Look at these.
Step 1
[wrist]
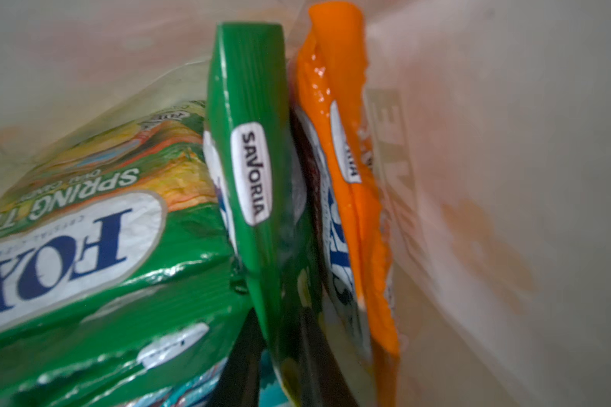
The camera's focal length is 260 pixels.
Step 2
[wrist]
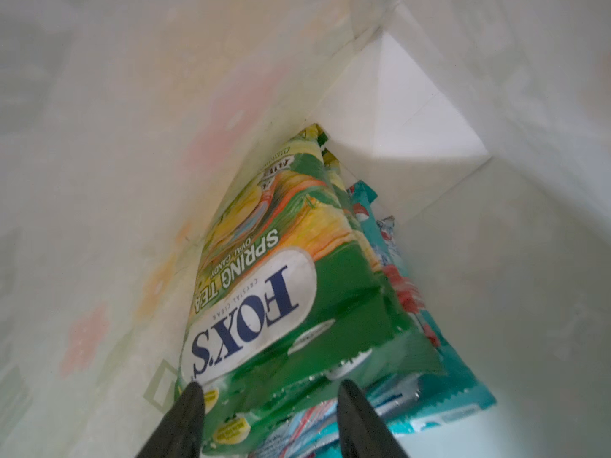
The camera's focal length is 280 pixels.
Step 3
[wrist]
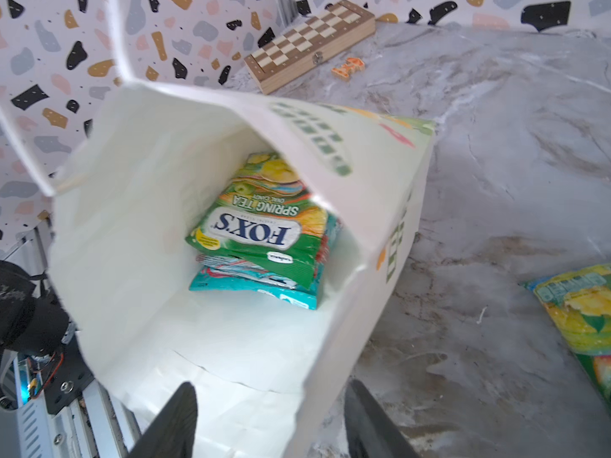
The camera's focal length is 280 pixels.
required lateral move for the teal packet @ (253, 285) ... Left.
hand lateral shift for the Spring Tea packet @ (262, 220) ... Left 0.4 cm.
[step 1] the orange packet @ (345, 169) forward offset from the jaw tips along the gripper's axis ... 1.0 cm.
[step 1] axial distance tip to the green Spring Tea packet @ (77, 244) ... 1.9 cm.
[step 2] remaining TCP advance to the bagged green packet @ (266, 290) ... 6.2 cm.
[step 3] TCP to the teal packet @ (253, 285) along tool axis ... 10.7 cm.
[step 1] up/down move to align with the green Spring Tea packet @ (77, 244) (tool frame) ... Up 1.8 cm.
